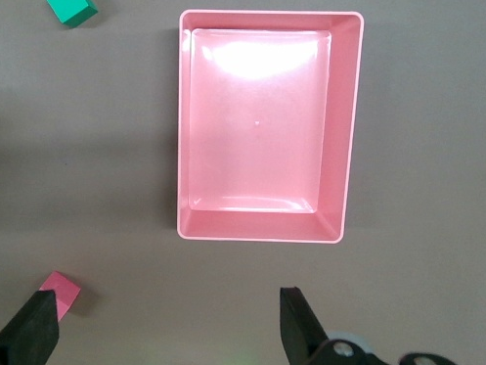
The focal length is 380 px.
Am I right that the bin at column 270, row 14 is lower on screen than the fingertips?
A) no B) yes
A
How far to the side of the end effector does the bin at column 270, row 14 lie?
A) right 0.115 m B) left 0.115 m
A
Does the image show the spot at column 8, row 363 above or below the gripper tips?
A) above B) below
B
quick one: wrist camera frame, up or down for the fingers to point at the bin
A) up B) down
A
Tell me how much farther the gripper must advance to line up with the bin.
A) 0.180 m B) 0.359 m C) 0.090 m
B
